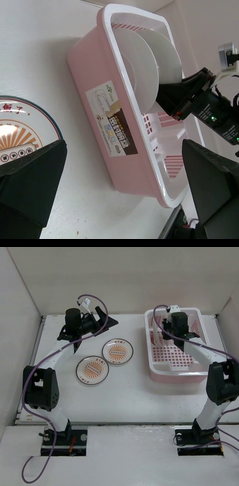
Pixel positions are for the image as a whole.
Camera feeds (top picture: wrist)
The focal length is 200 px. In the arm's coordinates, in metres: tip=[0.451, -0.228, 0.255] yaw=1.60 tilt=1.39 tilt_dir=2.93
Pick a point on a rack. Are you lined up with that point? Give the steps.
Rack: at (94, 75)
Going straight down, the gripper lands at: (1, 170)
Error right in the picture ≈ 0.097 m
Error up in the picture ≈ 0.185 m
Picture right, in the arm's axes = (cos(yaw), sin(yaw)) = (cos(1.60), sin(1.60)) = (-0.029, 1.000)
Picture up, in the arm's axes = (-sin(yaw), cos(yaw)) = (-1.000, -0.029)
Move = error right × picture right + error up × picture up = 0.097 × (-0.029, 1.000) + 0.185 × (-1.000, -0.029) = (-0.188, 0.092) m
New position = tip + move = (0.451, -0.228) + (-0.188, 0.092) = (0.263, -0.136) m
Distance to move = √((-0.188)² + 0.092²) = 0.209 m
Lined up (within 0.02 m)? 0.209 ≥ 0.02, so no
